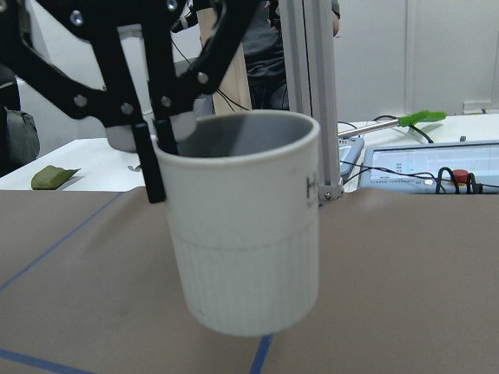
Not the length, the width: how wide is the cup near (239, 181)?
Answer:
3.4 in.
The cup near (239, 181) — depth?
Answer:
7.7 in.
